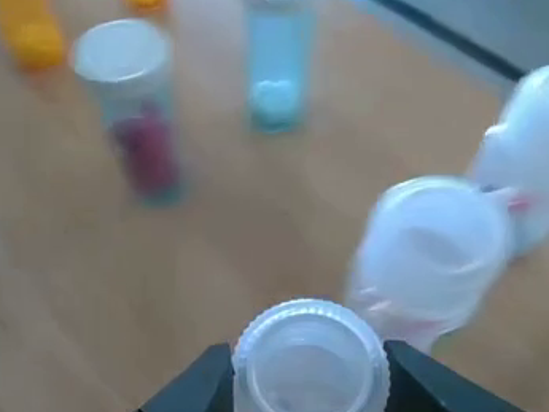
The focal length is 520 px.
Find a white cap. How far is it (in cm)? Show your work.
Location: (123, 50)
Edges: (72, 57), (169, 57)
Apparent span = 169 - 72 = 97 px
True span ~ 2.7 cm
Distance from the camera = focal length * true span / apparent span = 520 * 2.7 / 97 = 14.5 cm
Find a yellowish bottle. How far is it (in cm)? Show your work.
Location: (27, 23)
Edges: (3, 34), (53, 16)
Apparent span = sqrt((53 - 3)**2 + (34 - 16)**2) = 53 px
True span ~ 2.2 cm
Distance from the camera = focal length * true span / apparent span = 520 * 2.2 / 53 = 21.6 cm
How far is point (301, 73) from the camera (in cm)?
19.2
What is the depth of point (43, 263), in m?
0.183
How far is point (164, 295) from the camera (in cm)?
17.8
